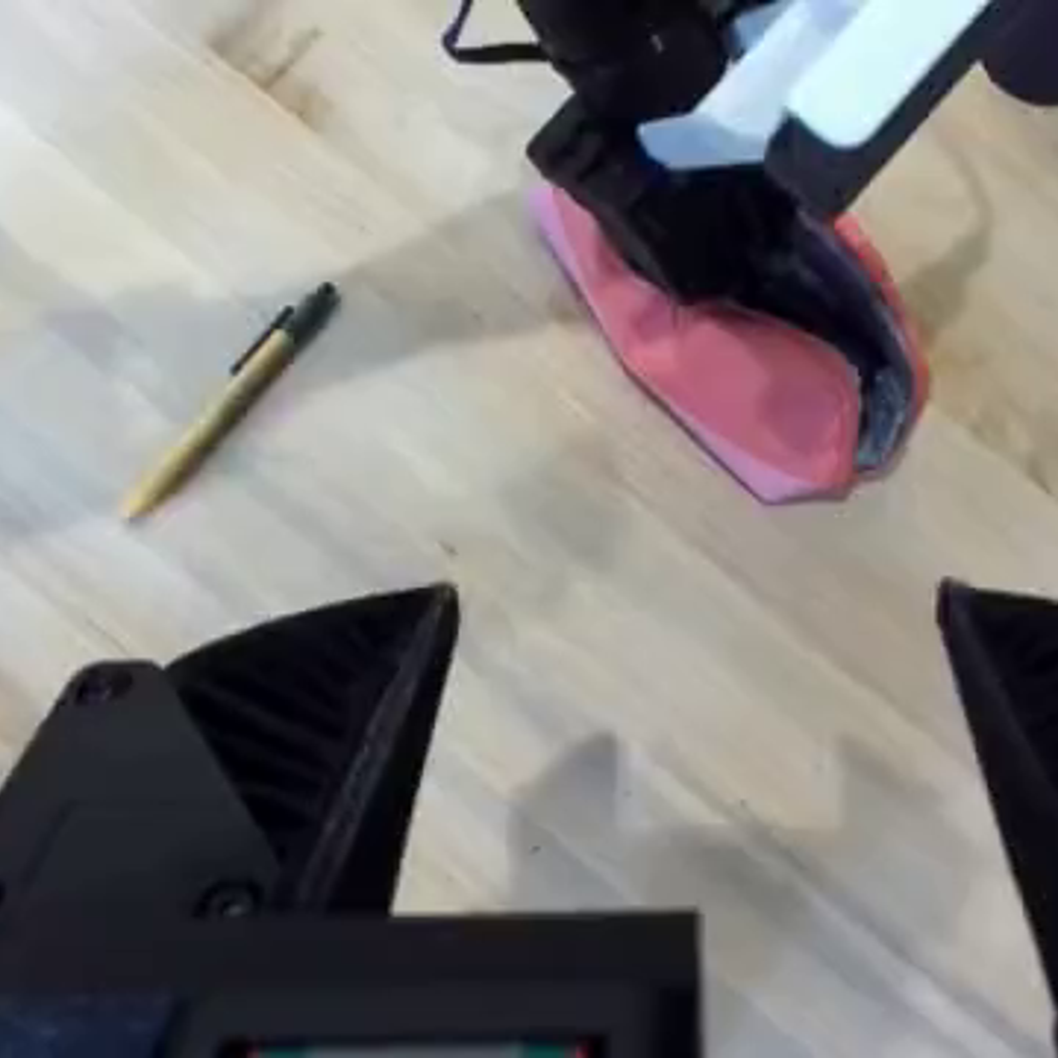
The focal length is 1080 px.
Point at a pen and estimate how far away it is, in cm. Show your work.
Location: (233, 404)
Opposite edges: (127, 518), (332, 283)
Size in pixels = √((332 - 127)² + (518 - 283)²) = 312 px
Actual size ≈ 14.7 cm
Distance = focal length × actual size / size in pixels = 1080 × 14.7 / 312 = 50.9 cm
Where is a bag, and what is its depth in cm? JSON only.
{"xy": [742, 371], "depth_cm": 48.2}
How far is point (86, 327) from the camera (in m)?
0.52
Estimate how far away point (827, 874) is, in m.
0.50
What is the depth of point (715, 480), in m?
0.53
